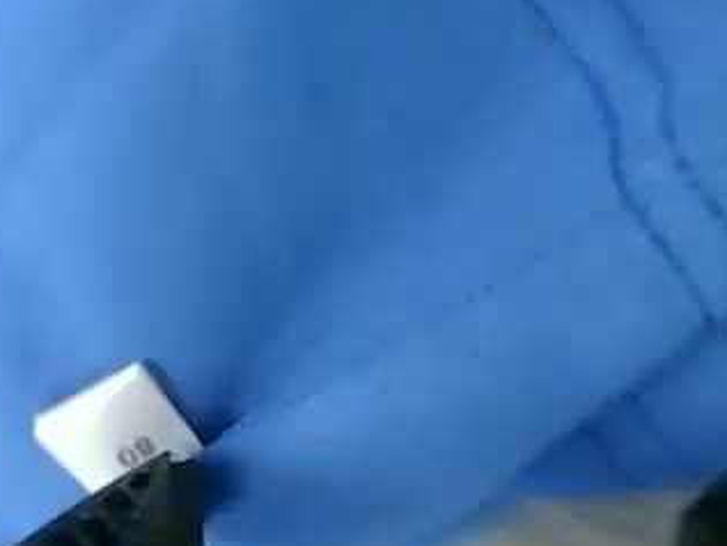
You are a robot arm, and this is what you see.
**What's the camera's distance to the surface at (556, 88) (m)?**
0.118 m

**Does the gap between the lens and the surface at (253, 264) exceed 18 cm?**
No

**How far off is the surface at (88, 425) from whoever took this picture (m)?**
0.139 m

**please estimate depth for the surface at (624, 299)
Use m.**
0.116 m

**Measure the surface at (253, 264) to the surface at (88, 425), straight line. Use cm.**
3.3 cm

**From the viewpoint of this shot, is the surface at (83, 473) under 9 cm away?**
No

